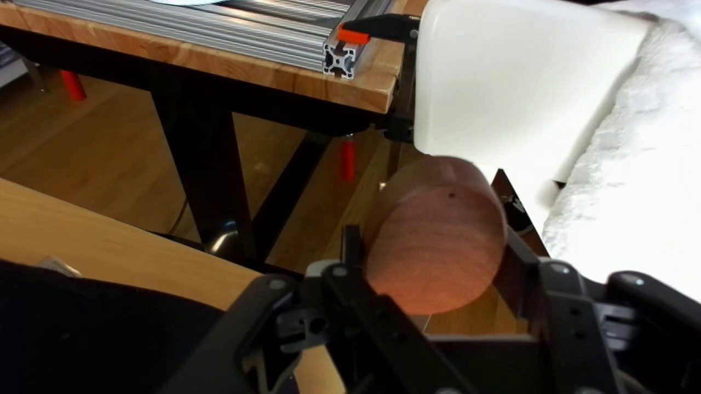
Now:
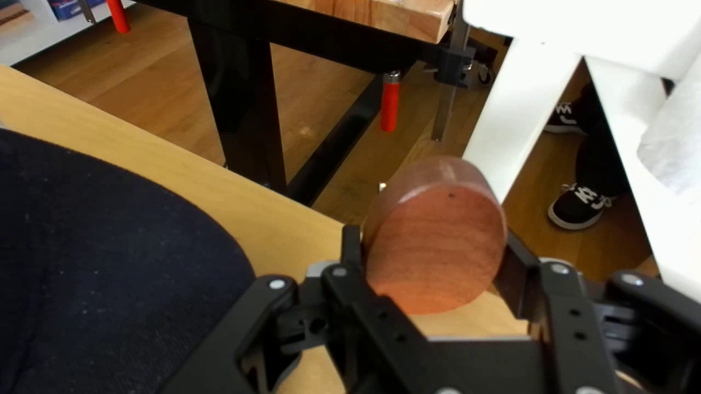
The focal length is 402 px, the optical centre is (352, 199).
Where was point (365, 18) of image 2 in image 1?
[322, 94]
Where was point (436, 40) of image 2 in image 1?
[384, 111]
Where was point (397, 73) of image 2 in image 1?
[352, 133]
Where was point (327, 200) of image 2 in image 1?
[291, 232]
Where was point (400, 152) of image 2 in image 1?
[353, 179]
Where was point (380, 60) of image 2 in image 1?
[337, 126]
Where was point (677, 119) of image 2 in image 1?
[565, 219]
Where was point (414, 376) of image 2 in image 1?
on the gripper
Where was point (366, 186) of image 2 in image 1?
[325, 217]
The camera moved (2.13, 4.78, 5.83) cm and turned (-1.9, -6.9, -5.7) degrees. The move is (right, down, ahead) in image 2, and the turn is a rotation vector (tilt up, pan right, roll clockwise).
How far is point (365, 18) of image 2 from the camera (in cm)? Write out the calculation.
Match in image 1: (322, 94)
Lens distortion: small
Corrected for the turn = (322, 94) rotated by (1.9, 6.9, 5.7) degrees = (382, 80)
Shift in y = 80 - 18 = 62 px
Pixels from centre = 80 - 199 = -119 px
Depth = (focal length * move down - pixels from centre * move ahead) / shift = (402 * 4.78 - (-119) * 5.83) / 62 = (1921.56 - (-693.77)) / 62 = 2615.33 / 62 = 42.2 cm
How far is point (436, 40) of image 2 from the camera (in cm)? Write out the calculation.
Match in image 1: (384, 111)
Lens distortion: small
Corrected for the turn = (384, 111) rotated by (1.9, 6.9, 5.7) degrees = (443, 101)
Shift in y = 101 - 40 = 61 px
Pixels from centre = 101 - 199 = -98 px
Depth = (focal length * move down - pixels from centre * move ahead) / shift = (402 * 4.78 - (-98) * 5.83) / 61 = (1921.56 - (-571.34)) / 61 = 2492.9 / 61 = 40.9 cm
